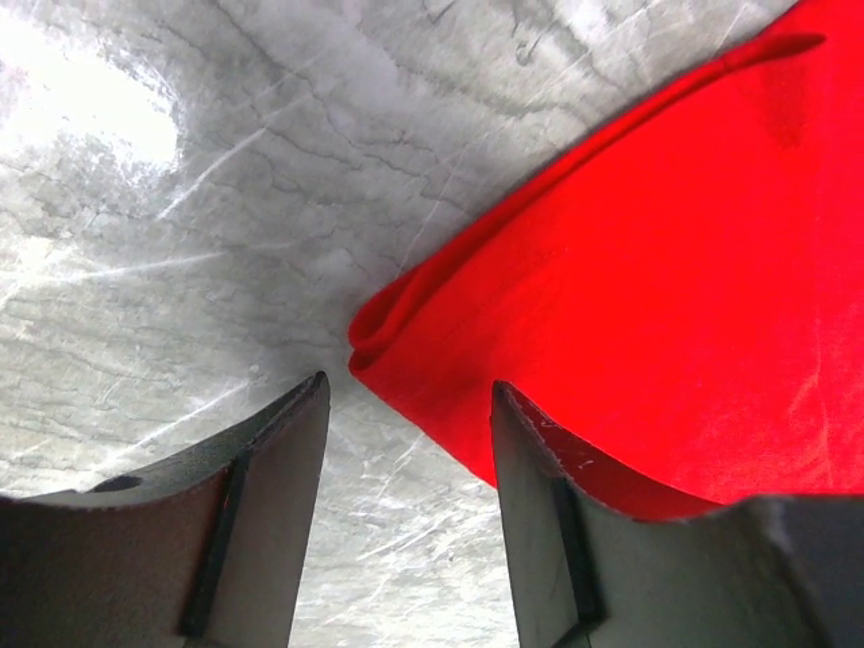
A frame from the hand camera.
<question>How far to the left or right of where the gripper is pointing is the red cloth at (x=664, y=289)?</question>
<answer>0.075 m right</answer>
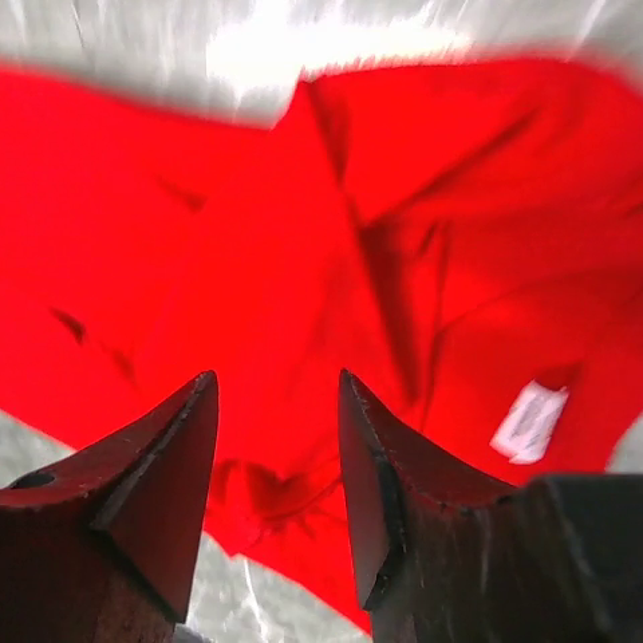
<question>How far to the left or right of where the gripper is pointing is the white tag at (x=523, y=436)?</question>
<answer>0.084 m right</answer>
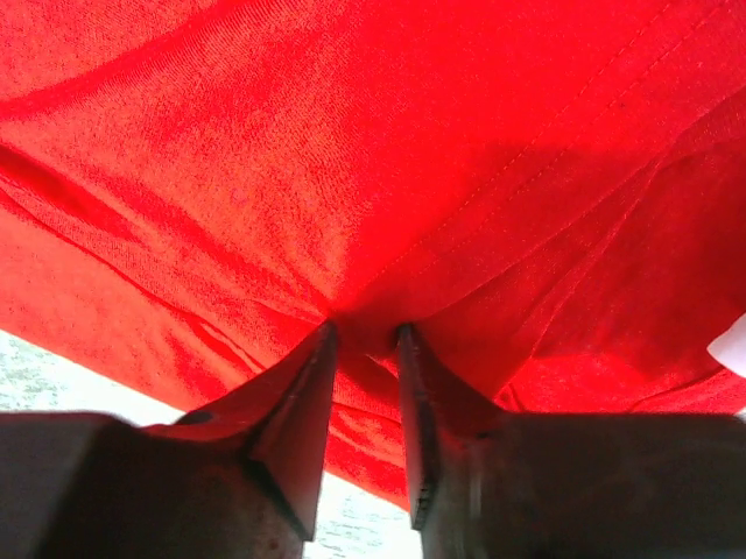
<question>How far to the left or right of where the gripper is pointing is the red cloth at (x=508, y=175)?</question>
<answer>0.034 m right</answer>
